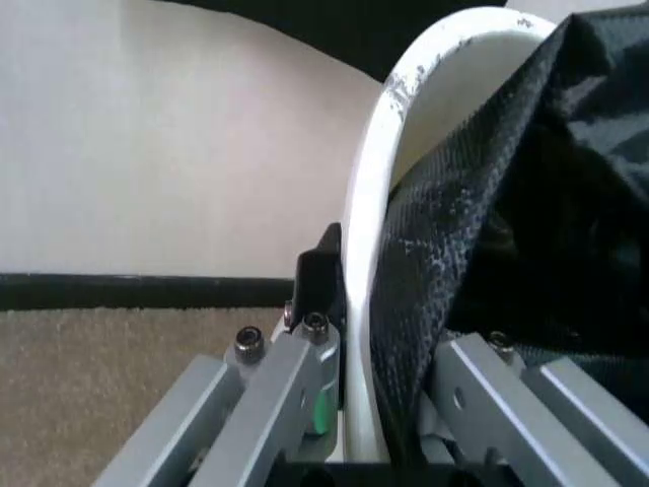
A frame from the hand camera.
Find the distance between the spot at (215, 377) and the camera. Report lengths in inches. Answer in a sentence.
The camera is separated from the spot at (215, 377) by 2.9 in.
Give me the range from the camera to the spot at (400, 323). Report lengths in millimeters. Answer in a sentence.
The z-distance from the camera to the spot at (400, 323) is 90 mm.
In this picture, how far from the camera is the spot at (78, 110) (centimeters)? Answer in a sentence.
In camera coordinates, the spot at (78, 110) has a depth of 31.1 cm.
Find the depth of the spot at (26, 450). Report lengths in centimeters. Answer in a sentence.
Measured from the camera, the spot at (26, 450) is 36.0 cm away.
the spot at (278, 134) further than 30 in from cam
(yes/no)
No
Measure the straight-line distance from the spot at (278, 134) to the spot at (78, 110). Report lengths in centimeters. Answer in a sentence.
The 3D distance between the spot at (278, 134) and the spot at (78, 110) comes to 19.8 cm.
